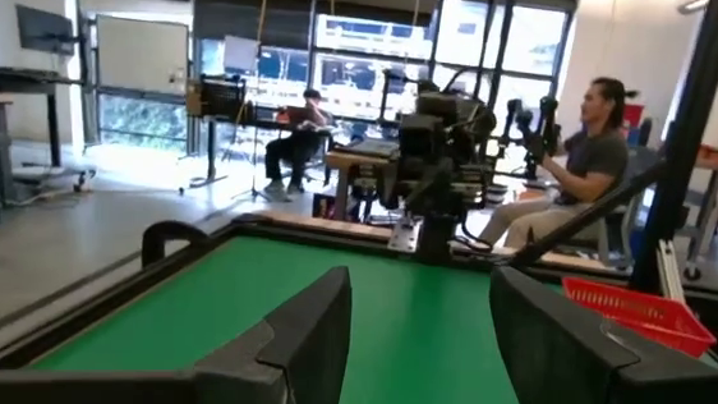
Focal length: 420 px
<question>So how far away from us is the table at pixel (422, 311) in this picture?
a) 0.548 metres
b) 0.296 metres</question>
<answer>a</answer>
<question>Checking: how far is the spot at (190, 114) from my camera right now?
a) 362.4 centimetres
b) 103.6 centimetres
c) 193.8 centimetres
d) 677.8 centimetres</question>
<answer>a</answer>
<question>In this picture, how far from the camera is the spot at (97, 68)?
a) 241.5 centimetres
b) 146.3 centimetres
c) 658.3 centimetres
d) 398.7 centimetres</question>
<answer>d</answer>
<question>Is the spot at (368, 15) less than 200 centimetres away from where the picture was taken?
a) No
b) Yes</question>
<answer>a</answer>
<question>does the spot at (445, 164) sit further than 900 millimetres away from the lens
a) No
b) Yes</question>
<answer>a</answer>
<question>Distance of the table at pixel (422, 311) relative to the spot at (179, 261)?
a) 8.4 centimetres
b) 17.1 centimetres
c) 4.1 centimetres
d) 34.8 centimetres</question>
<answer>d</answer>
